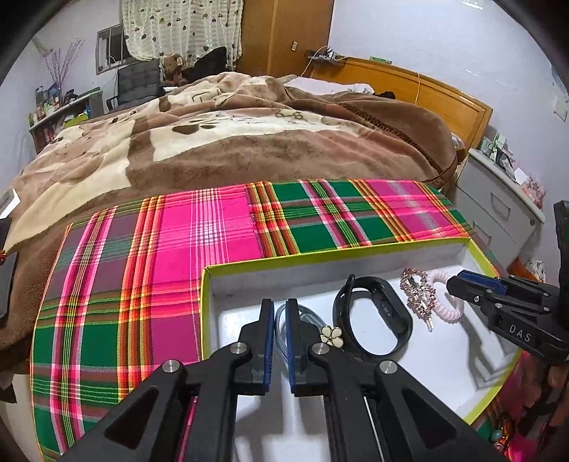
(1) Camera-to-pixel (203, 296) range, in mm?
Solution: 117
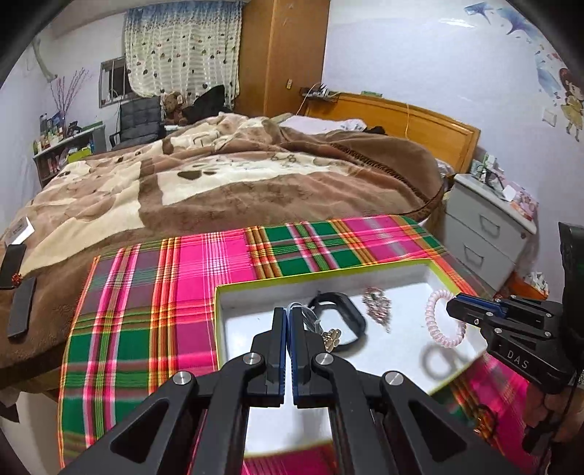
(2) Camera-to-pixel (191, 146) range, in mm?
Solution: 925
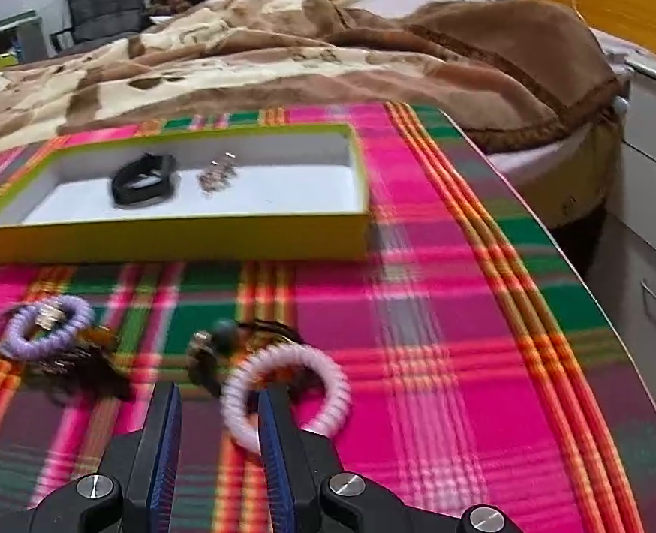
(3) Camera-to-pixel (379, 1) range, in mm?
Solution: 1576
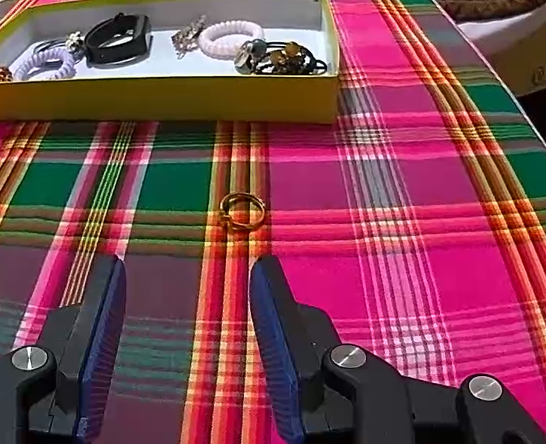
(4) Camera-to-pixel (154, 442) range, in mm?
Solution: 150
